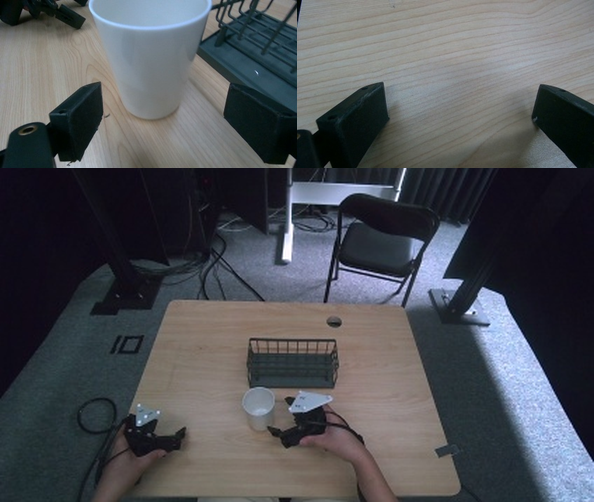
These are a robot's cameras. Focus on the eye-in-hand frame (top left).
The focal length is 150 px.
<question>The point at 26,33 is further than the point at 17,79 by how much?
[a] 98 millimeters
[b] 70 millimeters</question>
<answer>b</answer>
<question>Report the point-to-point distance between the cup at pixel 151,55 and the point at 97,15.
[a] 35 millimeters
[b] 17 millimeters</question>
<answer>a</answer>
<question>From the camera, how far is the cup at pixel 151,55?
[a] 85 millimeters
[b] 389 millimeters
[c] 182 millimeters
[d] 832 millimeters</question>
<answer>a</answer>
